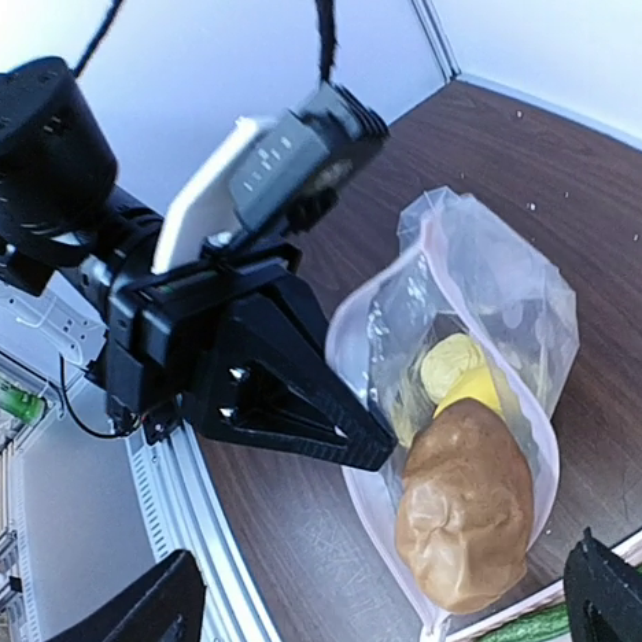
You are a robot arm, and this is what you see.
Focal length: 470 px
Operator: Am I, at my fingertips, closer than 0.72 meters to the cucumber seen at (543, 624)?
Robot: yes
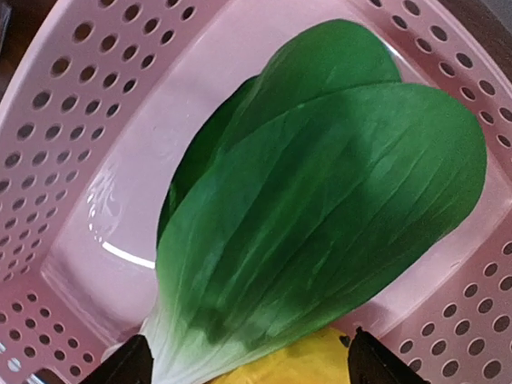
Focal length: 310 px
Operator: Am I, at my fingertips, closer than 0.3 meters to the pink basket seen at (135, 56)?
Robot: yes
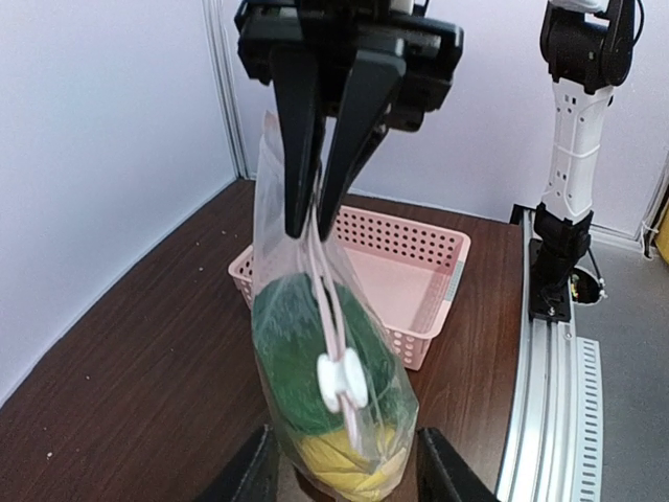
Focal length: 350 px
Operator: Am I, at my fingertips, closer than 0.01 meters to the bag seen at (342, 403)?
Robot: no
